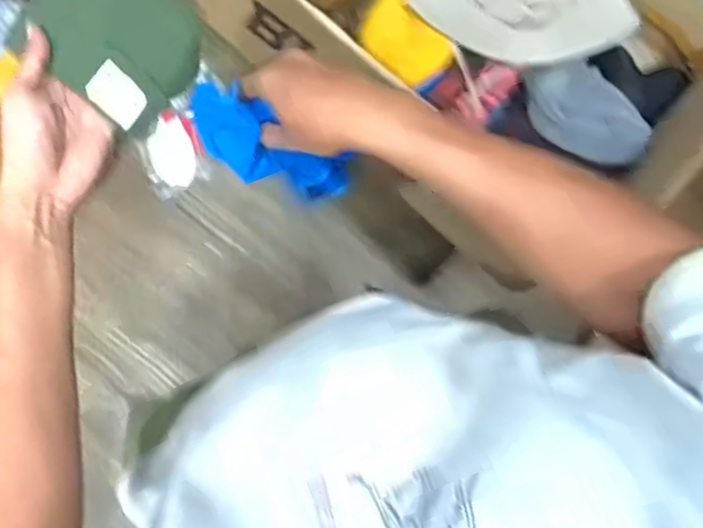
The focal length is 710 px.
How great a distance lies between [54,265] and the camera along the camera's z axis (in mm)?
472

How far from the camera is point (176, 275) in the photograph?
60.55 inches

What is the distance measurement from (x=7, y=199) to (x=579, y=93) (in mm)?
802

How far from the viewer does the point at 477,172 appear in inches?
19.14

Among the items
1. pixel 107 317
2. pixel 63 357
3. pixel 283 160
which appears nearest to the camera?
pixel 63 357

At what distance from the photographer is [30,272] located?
0.46 metres

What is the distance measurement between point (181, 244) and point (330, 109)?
1.09m

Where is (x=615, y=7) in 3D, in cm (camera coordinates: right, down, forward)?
(33.1, -33.0, 91.6)

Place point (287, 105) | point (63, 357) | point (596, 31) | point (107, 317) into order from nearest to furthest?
point (63, 357), point (287, 105), point (596, 31), point (107, 317)

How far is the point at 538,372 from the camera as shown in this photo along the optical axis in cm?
42.1

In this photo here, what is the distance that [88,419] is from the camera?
1.44 meters

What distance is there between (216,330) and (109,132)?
107.9cm

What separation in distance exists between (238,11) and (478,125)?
379mm

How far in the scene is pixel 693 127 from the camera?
3.908ft

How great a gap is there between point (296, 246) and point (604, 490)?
1.26 m

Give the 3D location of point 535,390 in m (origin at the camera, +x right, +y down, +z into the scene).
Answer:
(0.090, 0.060, 0.399)

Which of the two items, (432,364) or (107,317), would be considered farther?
(107,317)

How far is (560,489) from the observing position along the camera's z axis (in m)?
0.33

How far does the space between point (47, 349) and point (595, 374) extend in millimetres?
324

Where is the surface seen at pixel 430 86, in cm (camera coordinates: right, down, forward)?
(10.3, -24.2, 95.4)

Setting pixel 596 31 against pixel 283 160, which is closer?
pixel 283 160

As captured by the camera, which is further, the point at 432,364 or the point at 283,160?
the point at 283,160

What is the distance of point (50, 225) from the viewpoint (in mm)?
471
